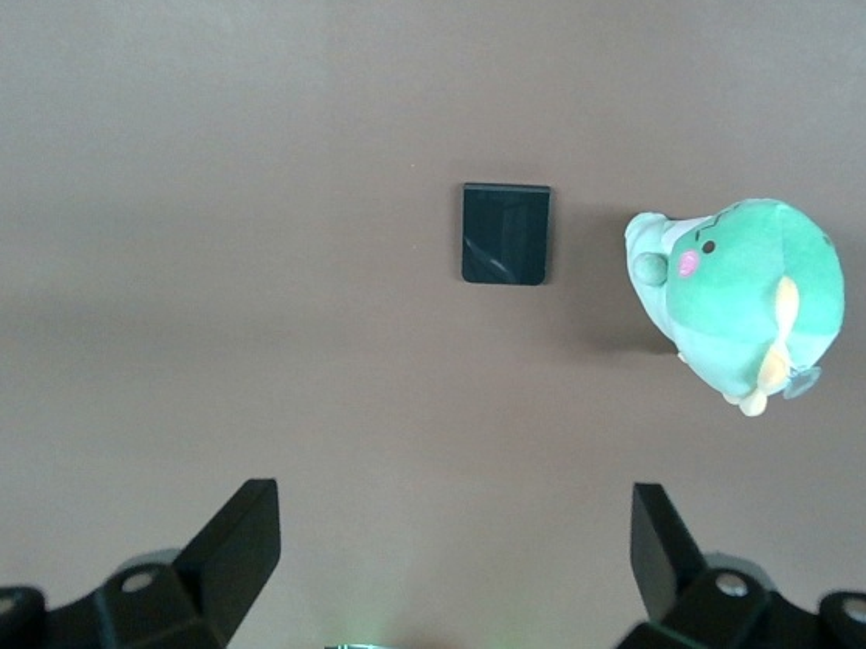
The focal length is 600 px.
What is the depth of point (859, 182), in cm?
49.4
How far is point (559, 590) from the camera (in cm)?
62.2
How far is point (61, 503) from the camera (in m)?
0.611
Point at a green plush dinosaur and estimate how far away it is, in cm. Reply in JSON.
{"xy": [742, 284], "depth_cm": 34.5}
